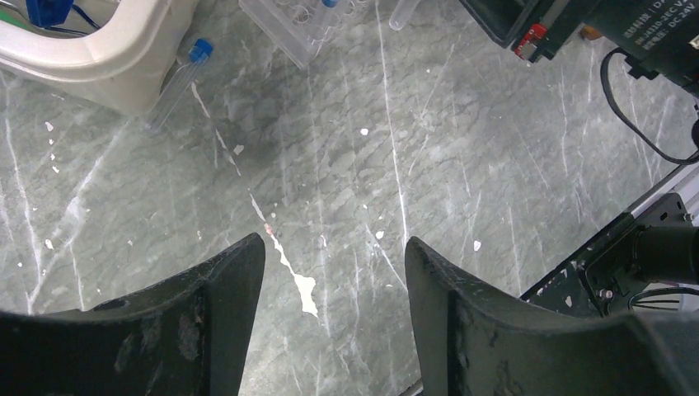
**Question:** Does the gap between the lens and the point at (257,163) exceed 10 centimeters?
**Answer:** yes

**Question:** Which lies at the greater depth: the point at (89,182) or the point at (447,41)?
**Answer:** I'd go with the point at (447,41).

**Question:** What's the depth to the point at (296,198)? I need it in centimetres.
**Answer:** Around 30.1 centimeters.

